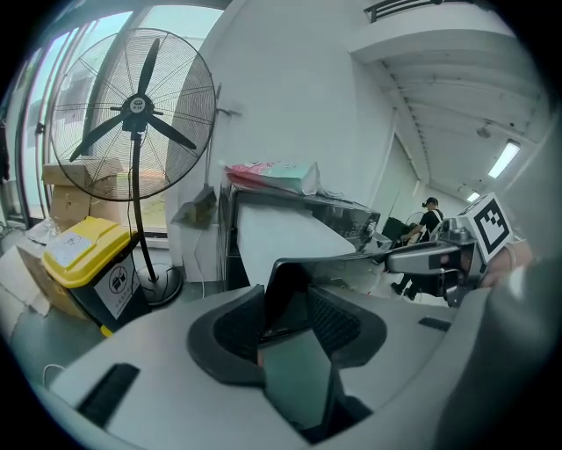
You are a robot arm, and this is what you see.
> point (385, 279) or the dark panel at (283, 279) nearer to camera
dark panel at (283, 279)
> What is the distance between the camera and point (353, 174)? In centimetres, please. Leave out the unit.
136.9
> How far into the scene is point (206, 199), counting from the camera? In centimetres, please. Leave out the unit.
72.5
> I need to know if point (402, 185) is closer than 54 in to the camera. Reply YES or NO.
NO.
